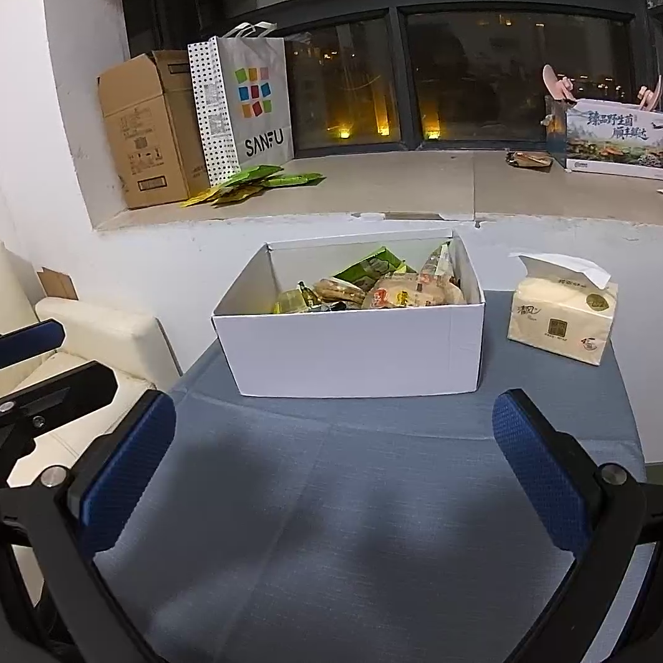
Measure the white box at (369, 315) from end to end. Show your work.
Real span ≈ 28.2 cm
Edge pixels: (213, 325), (484, 308)
Span in pixels = √((484 - 213)² + (325 - 308)²) = 272 px
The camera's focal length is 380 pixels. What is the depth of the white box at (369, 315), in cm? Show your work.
Distance = focal length · real span / span in pixels = 380 · 28.2 / 272 = 39.4 cm
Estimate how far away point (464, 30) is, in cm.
83.0
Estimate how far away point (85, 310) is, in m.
1.004
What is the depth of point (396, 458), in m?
0.347
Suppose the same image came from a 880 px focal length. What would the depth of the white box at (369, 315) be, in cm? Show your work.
Distance = focal length · real span / span in pixels = 880 · 28.2 / 272 = 91.2 cm
